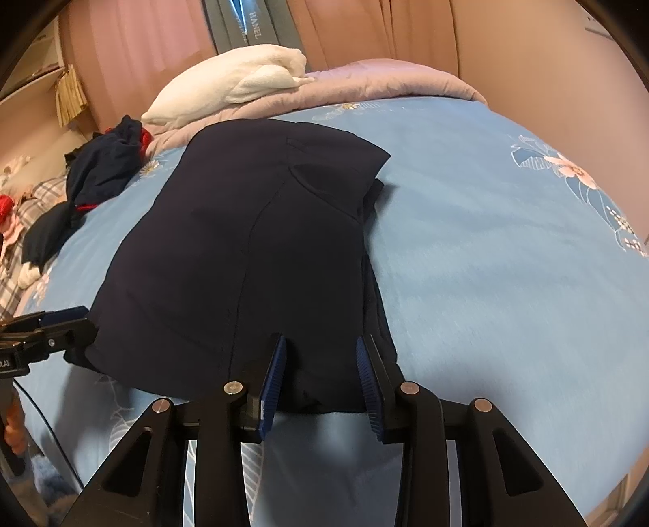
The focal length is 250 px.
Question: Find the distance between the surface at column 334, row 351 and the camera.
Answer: ~107 millimeters

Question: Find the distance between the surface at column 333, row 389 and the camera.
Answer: ~100 millimeters

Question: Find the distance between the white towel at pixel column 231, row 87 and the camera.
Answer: ~464 millimeters

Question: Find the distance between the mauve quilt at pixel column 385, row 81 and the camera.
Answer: ~439 millimeters

